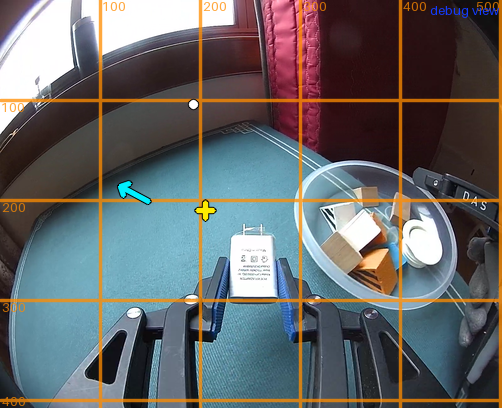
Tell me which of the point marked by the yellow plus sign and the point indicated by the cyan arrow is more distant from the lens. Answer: the point indicated by the cyan arrow
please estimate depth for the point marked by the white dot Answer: approx. 41.8 centimetres
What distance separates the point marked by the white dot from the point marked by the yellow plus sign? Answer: approx. 32.5 centimetres
